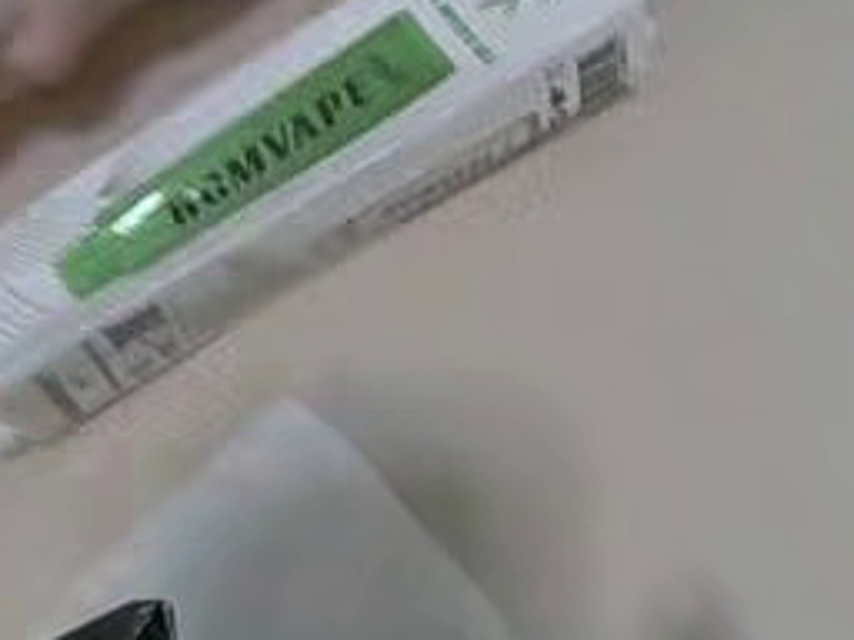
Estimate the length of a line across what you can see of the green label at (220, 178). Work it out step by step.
True span ≈ 7.3 cm
Endpoints: (63, 283), (431, 40)
Span in pixels = √((431 - 63)² + (283 - 40)²) = 441 px
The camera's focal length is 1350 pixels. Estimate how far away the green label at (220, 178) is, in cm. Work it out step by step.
Distance from the camera = focal length × true span / span in pixels = 1350 × 7.3 / 441 = 22.3 cm
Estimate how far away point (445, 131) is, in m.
0.234
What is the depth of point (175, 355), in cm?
23.3
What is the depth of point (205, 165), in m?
0.221
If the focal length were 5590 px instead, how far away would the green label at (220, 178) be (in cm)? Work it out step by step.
Distance from the camera = focal length × true span / span in pixels = 5590 × 7.3 / 441 = 92.5 cm
